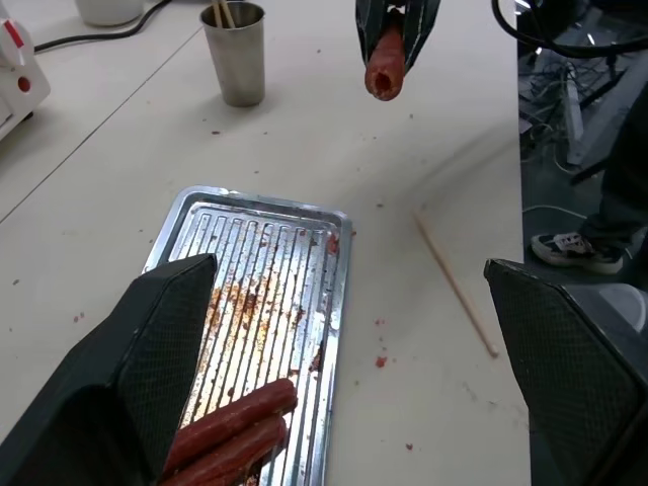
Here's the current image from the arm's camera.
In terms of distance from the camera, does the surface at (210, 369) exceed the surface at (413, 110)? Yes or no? no
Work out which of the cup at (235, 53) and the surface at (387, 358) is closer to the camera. surface at (387, 358)
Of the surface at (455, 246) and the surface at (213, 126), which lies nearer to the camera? surface at (455, 246)
